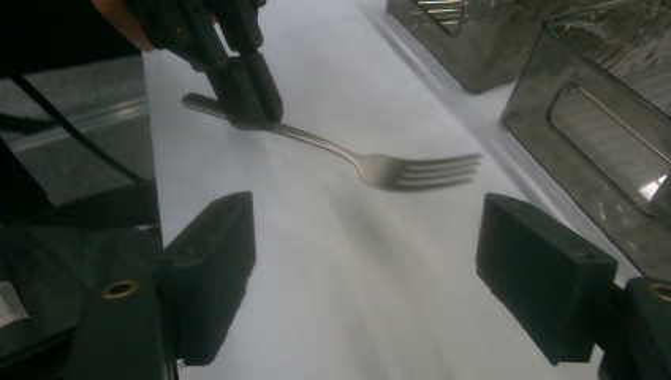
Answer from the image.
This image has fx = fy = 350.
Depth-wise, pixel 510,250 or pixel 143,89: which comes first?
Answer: pixel 510,250
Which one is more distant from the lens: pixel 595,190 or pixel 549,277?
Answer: pixel 595,190
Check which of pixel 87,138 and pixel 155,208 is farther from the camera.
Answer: pixel 87,138
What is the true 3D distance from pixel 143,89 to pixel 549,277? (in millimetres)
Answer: 1469 millimeters
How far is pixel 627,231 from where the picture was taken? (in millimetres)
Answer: 188 millimeters
